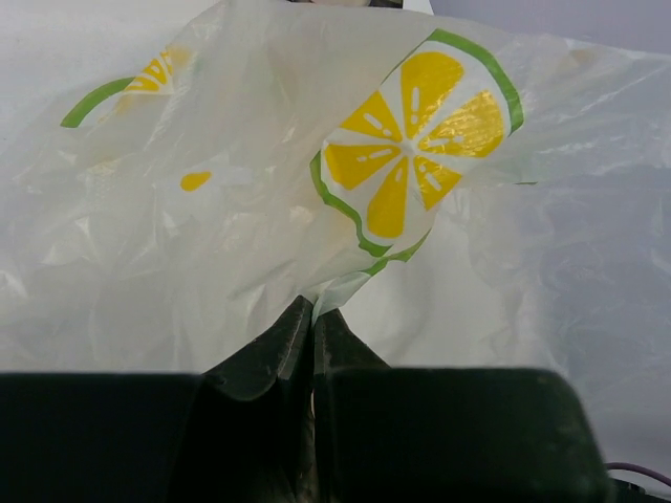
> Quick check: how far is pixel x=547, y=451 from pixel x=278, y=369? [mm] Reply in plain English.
From pixel x=547, y=451 to pixel x=278, y=369 it is 58 mm.
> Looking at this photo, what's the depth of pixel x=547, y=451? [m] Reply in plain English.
The distance from the camera to pixel x=547, y=451 is 0.031 m.
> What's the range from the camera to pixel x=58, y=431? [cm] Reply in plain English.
Pixel x=58, y=431 is at a depth of 3.2 cm.
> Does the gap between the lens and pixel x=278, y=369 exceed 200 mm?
No.
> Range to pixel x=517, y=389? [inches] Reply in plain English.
From where the picture was taken, pixel x=517, y=389 is about 1.3 in away.
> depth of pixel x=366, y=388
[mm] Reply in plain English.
The range from the camera to pixel x=366, y=388 is 34 mm.
